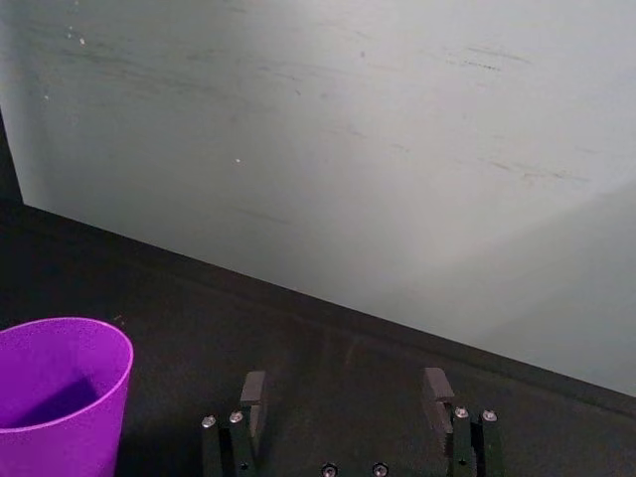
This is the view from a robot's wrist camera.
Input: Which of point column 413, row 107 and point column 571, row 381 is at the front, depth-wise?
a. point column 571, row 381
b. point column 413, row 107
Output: a
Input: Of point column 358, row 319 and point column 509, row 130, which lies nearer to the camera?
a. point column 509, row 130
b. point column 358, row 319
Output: b
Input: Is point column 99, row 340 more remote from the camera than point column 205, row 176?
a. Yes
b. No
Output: b
